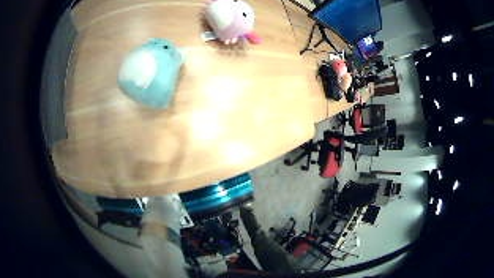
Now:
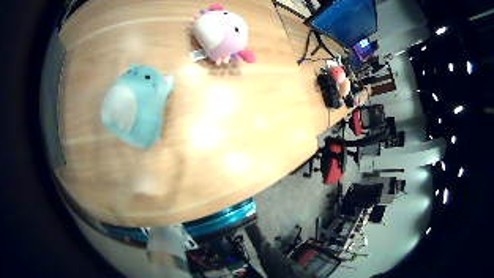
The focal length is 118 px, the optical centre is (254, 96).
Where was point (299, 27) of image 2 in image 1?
[303, 19]
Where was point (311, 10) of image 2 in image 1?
[317, 4]
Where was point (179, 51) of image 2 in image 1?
[191, 31]
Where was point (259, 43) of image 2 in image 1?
[264, 30]
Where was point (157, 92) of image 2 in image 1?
[172, 61]
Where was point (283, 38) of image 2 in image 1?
[287, 28]
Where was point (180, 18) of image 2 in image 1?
[192, 3]
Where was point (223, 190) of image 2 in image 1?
[223, 162]
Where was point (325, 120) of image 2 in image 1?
[324, 110]
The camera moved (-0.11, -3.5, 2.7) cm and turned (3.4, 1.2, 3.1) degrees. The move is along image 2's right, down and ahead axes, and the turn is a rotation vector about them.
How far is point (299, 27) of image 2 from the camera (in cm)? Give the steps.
Same point in image 1: (303, 19)
Lens distortion: too large to triangulate
Depth by eye: about 65.3 cm
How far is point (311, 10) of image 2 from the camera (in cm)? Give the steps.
Same point in image 1: (317, 4)
Lens distortion: too large to triangulate
Depth by eye: about 87.0 cm
